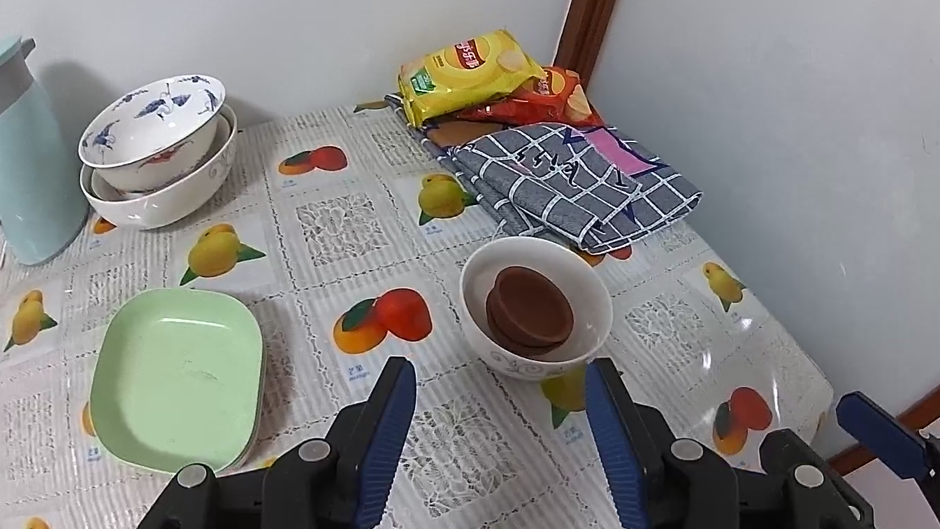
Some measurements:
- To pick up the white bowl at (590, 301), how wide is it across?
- Roughly 12.2 centimeters.
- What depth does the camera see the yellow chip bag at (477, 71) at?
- Looks like 51.3 centimeters.
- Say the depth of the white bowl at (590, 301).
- It's 35.2 centimeters away.
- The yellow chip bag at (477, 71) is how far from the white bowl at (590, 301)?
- ~33.6 centimeters
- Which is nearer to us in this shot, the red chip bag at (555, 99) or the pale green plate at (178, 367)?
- The pale green plate sits closer.
